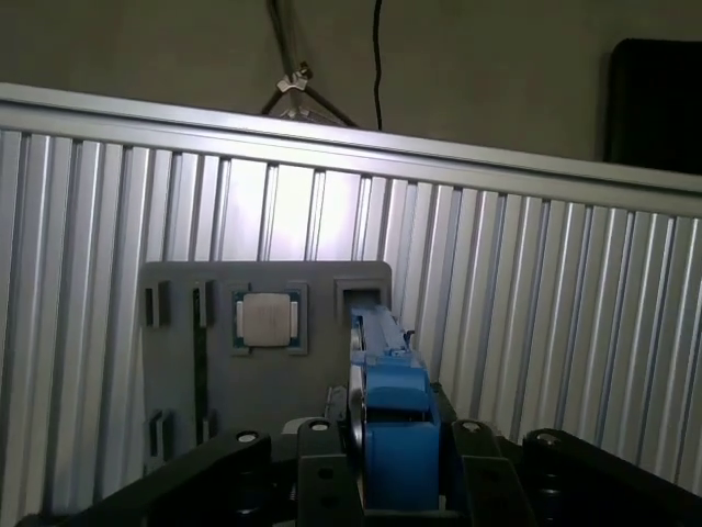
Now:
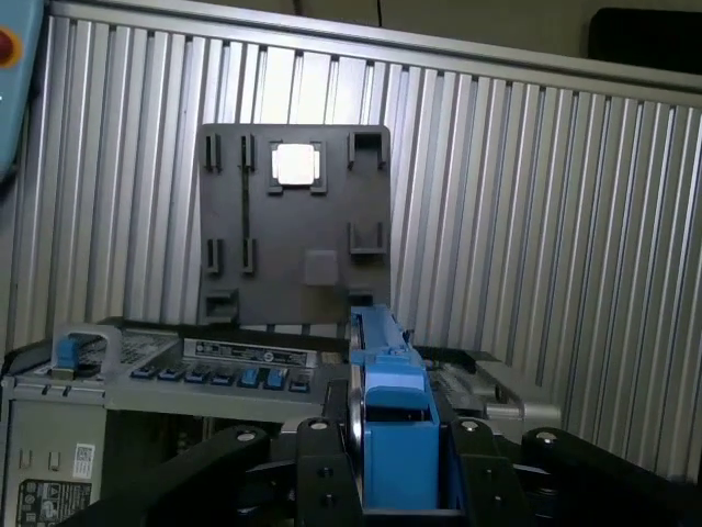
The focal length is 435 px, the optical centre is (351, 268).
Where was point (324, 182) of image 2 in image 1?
[304, 342]
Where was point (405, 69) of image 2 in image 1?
[411, 183]
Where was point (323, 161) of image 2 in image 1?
[302, 315]
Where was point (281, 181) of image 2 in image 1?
[248, 342]
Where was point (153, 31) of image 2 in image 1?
[80, 140]
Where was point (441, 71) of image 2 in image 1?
[459, 187]
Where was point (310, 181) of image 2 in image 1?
[286, 342]
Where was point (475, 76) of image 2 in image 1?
[503, 192]
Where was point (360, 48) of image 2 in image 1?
[351, 158]
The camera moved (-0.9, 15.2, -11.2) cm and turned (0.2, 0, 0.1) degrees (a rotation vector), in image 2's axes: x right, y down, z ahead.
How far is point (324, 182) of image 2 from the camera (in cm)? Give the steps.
In image 1: (304, 342)
Lens distortion: small
Without the rotation = (304, 342) rotated by (-0.2, 0, -0.1) degrees = (304, 344)
Disparity in y = 344 - 182 = 162 px
Pixels from centre = 344 - 268 = 76 px
Depth = (focal length * move down - pixels from centre * move ahead) / disparity = (435 * 15.2 - 76 * (-11.2)) / 162 = (6612 - (-851.2)) / 162 = 7463.2 / 162 = 46.1 cm
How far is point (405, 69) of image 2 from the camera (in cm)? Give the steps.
In image 1: (411, 183)
Lens distortion: small
Without the rotation = (411, 183) rotated by (-0.2, 0, -0.1) degrees = (411, 184)
Disparity in y = 184 - 69 = 115 px
Pixels from centre = 184 - 268 = -84 px
Depth = (focal length * move down - pixels from centre * move ahead) / disparity = (435 * 15.2 - (-84) * (-11.2)) / 115 = (6612 - 940.8) / 115 = 5671.2 / 115 = 49.3 cm
